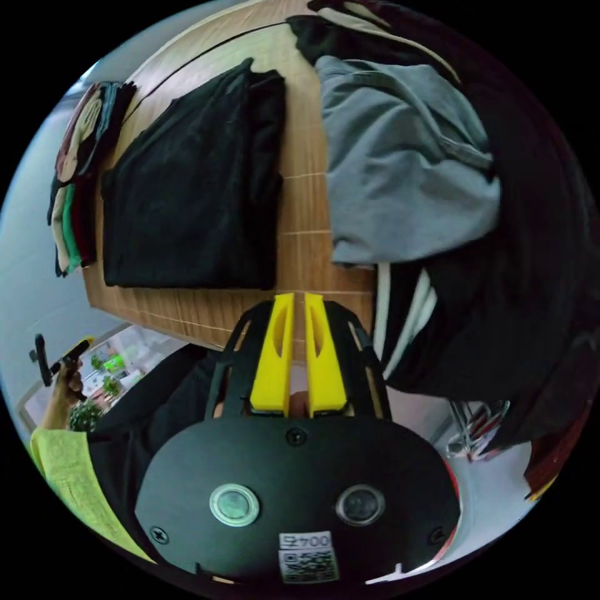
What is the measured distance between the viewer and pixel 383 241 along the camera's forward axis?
11.5 cm

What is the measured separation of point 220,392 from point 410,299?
6.10 inches

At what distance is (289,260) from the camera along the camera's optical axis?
16.6 cm

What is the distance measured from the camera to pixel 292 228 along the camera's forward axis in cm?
15.5

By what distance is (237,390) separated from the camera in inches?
2.42

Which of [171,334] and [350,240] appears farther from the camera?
[171,334]

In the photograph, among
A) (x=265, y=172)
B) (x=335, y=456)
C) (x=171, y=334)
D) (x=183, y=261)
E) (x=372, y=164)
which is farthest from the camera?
(x=171, y=334)

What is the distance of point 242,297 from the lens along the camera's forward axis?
7.64 inches

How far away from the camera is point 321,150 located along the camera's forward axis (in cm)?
12.4

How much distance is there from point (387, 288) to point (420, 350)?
70 millimetres

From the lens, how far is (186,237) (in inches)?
6.45

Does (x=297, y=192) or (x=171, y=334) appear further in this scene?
(x=171, y=334)

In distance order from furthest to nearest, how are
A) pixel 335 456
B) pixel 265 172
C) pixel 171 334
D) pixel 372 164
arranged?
pixel 171 334 > pixel 265 172 > pixel 372 164 > pixel 335 456

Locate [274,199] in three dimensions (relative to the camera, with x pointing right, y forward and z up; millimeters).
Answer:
(-25, 145, 98)

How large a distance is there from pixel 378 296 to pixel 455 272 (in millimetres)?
70

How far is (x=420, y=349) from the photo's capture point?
139 mm

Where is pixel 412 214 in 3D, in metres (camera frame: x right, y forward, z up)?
(0.083, 0.103, 0.067)

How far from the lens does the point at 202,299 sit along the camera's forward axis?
215mm

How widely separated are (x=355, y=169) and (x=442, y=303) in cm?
12.4

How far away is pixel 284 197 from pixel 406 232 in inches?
4.44

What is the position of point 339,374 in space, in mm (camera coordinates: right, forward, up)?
(16, 68, -30)

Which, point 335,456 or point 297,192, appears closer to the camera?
point 335,456

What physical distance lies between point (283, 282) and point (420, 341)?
0.145 m
